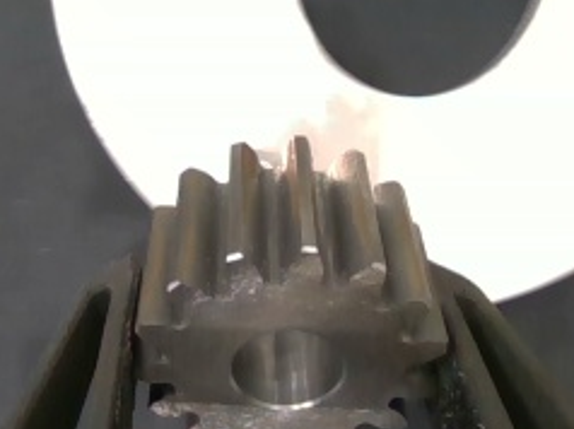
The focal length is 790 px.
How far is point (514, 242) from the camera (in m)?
0.157
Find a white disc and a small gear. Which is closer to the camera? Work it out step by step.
White disc: at (539, 174), depth: about 15.6 cm
Small gear: at (288, 324), depth: about 10.1 cm
Comparison: 10.1 < 15.6
Answer: small gear
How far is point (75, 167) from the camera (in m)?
0.162
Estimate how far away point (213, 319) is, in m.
0.101
